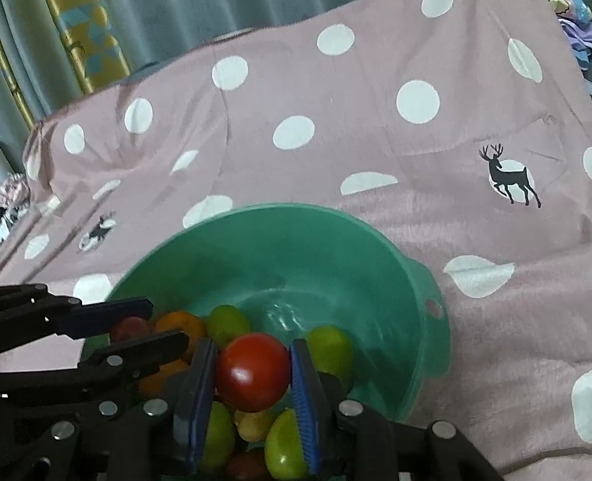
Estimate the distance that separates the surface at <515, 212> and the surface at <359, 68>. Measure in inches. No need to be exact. Best guess: 13 in.
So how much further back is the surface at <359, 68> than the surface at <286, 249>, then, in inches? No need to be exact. Depth difference is 8 in.
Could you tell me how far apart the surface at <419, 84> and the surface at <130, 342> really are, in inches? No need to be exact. Close to 19 in.
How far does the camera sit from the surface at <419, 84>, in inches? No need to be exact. It's about 16 in away.
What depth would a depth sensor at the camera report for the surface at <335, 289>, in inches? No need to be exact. Estimated at 9 in.
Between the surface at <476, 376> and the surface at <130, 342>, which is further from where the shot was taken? The surface at <476, 376> is further away.
